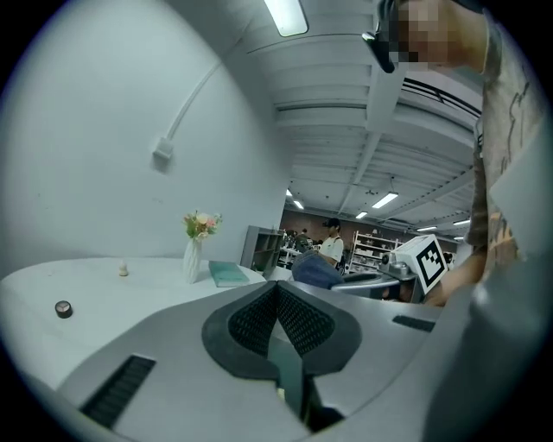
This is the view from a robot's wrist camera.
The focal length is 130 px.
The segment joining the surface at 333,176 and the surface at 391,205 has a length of 2.67m.
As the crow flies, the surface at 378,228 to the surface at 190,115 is 6.91m.
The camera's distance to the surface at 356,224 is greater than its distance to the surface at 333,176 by 2.40m.
